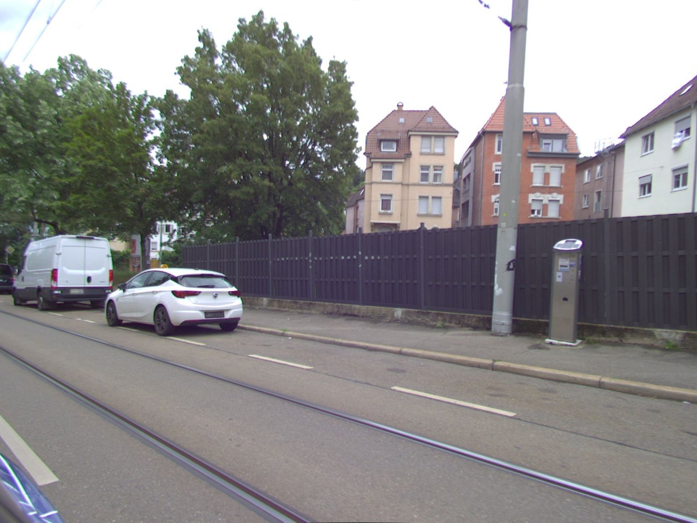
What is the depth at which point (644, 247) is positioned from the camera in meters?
7.00

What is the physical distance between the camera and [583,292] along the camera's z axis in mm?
7340

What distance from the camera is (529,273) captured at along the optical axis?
8.22 meters

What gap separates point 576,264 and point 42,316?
15.2 meters

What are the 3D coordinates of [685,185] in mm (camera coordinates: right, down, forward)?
(19546, -4311, 24810)

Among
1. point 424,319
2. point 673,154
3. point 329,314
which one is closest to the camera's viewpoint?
point 424,319

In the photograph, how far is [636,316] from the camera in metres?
7.08

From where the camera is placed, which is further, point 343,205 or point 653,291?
point 343,205

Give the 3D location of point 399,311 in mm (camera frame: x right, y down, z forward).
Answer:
(1211, 1140, 10189)

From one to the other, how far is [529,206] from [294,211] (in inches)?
1095

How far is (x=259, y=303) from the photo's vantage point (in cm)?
1393

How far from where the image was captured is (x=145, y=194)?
22945 mm

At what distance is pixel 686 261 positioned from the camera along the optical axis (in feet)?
21.7

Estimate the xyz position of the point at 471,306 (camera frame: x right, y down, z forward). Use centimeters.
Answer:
(259, 91, 904)

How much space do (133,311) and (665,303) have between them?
10533 mm

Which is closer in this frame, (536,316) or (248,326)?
(536,316)

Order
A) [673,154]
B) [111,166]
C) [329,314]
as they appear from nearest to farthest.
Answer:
[329,314], [111,166], [673,154]

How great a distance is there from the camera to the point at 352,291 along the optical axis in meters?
11.3

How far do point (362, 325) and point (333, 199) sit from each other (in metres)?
16.2

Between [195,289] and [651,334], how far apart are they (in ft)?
27.7

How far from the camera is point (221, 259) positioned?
15.5 metres

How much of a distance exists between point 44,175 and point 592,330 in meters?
32.8
